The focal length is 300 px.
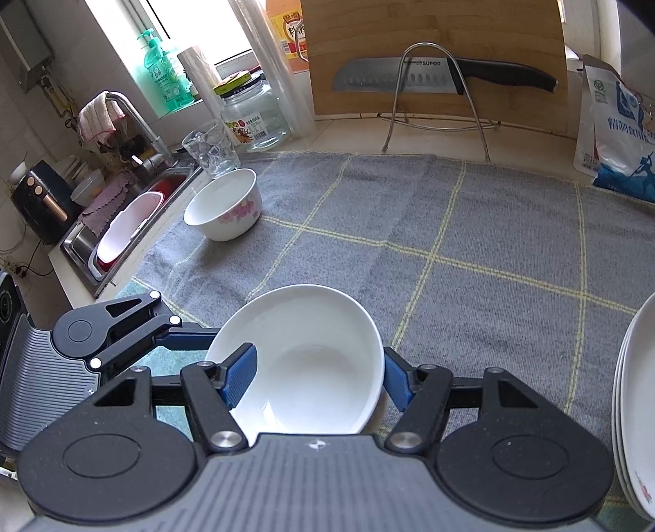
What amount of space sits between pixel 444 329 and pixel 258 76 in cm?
49.1

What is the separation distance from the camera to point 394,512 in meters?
0.036

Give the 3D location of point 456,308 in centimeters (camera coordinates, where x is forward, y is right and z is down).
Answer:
(22.1, 11.0, 2.2)

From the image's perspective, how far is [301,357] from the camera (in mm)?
164

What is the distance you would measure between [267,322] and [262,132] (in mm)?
436

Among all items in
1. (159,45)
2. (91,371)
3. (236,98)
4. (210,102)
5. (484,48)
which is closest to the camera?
(91,371)

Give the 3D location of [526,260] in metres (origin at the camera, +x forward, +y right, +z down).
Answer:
(0.219, 0.182, -0.017)

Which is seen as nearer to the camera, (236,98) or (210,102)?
(236,98)

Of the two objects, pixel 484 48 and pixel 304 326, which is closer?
pixel 304 326

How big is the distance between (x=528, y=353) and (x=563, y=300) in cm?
5.9

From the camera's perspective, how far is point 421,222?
28.5 cm

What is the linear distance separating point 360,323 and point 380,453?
9.4cm

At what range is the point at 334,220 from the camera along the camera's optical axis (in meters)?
0.329

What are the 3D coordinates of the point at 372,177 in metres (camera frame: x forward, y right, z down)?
(0.347, 0.067, -0.124)

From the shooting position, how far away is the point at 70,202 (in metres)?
0.839

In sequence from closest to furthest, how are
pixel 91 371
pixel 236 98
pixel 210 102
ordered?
1. pixel 91 371
2. pixel 236 98
3. pixel 210 102

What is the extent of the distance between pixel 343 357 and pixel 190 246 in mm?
328

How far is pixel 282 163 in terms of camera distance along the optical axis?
44.9 centimetres

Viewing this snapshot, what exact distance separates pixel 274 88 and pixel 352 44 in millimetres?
166

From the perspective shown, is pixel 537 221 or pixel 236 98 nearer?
pixel 537 221

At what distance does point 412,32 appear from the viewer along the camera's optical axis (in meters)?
0.261

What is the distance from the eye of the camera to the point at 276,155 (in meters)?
0.477

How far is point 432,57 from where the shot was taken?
10.30 inches
